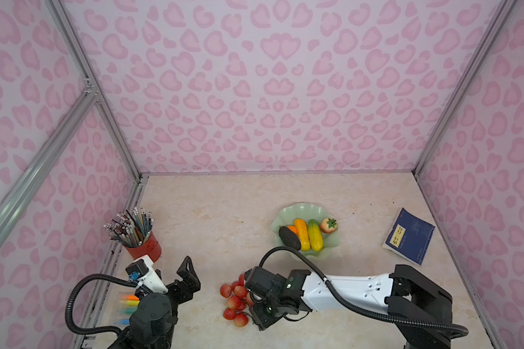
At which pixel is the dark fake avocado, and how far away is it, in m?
(286, 234), 0.965 m
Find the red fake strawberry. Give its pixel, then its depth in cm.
(329, 225), 96.4 cm
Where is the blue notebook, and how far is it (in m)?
(410, 235), 1.025 m
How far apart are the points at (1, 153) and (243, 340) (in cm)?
73.8
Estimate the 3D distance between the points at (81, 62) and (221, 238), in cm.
69.3
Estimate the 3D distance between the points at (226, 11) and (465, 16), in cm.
66.8
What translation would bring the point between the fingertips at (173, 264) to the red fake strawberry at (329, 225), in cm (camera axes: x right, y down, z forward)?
44.0, -7.7, 23.3
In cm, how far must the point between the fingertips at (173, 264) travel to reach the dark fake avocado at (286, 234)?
38.3
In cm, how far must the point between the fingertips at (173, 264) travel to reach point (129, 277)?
15.5
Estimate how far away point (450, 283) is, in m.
0.930
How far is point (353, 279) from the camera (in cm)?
54.4
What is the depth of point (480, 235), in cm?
94.3
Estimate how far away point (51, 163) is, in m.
0.739
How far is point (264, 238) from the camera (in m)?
1.031
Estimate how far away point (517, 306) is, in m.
0.814
